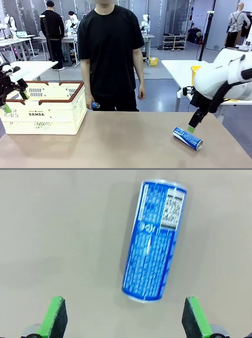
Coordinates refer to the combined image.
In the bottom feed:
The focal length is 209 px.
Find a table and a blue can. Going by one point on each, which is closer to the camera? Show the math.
Table: pixel (28, 196), depth ≈ 25.5 cm
Blue can: pixel (154, 248), depth ≈ 22.2 cm
Compare the depths: 22.2 < 25.5
Closer to the camera: blue can
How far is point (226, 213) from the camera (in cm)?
26.7
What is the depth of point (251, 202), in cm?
26.3
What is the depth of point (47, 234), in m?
0.268
